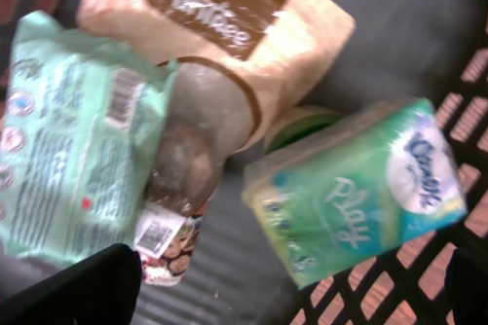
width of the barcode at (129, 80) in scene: 1.2 centimetres
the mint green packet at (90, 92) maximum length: 11.9 centimetres
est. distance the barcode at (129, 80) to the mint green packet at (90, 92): 2.0 centimetres
